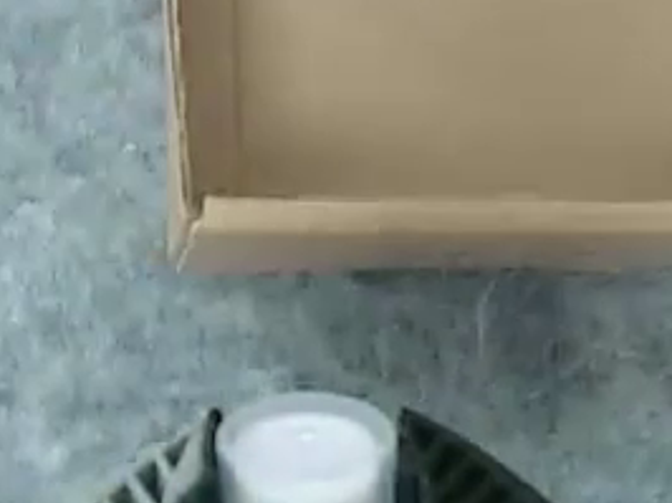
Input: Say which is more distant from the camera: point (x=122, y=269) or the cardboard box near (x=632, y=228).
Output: point (x=122, y=269)
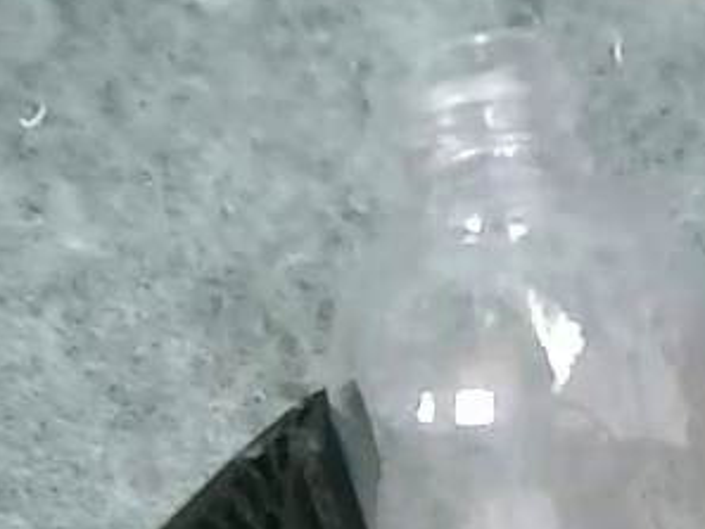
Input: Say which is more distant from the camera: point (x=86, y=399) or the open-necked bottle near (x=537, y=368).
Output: point (x=86, y=399)
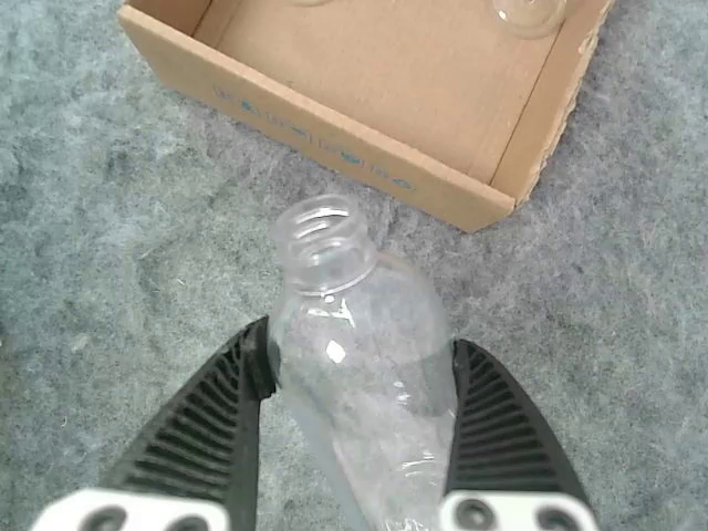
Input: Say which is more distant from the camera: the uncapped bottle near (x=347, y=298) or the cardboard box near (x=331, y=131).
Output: cardboard box
